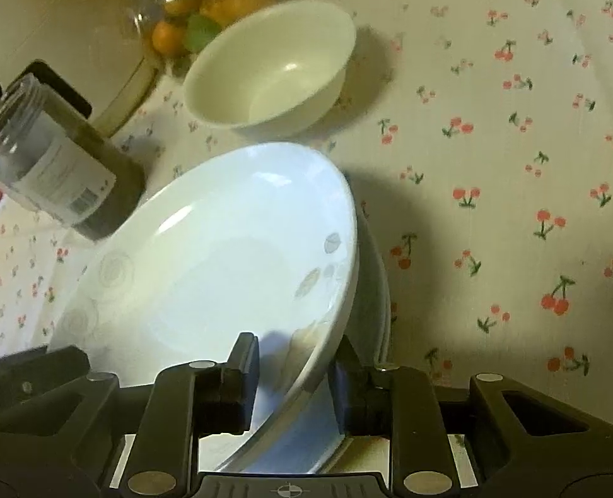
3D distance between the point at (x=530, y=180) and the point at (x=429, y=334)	8.9cm.
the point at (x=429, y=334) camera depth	19.7cm.
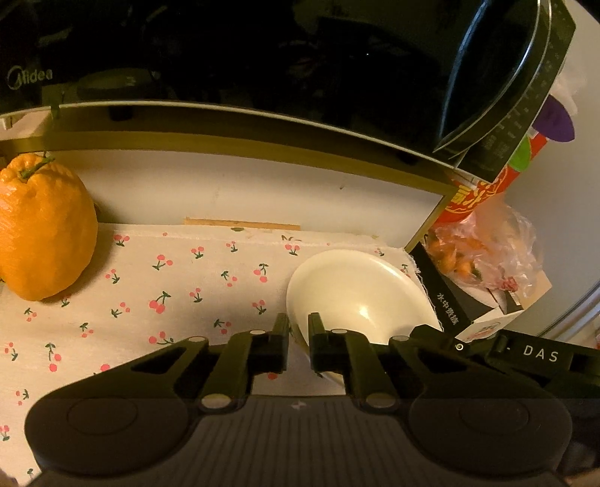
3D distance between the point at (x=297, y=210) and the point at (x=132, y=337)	18.9cm.
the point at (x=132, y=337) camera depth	15.5cm.
